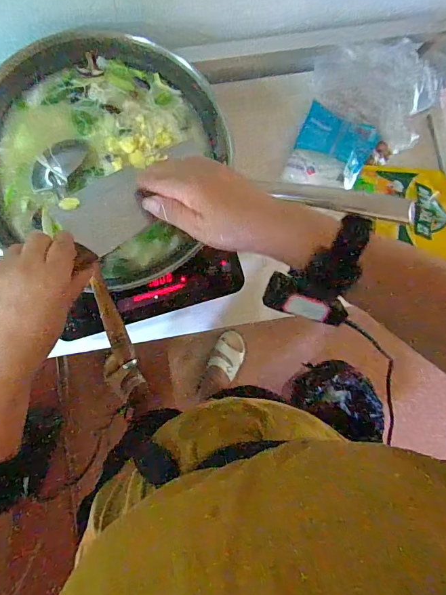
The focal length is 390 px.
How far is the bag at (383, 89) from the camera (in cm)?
56.3
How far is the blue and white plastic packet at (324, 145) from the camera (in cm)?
59.6
